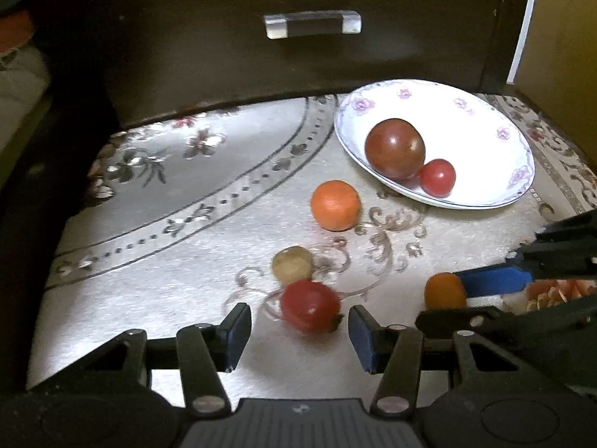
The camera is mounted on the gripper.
What's the small red tomato at x=310, y=306's width?
=> 3.2 centimetres
Distance of the small red tomato at x=310, y=306 from the lens?
=> 16.2 centimetres
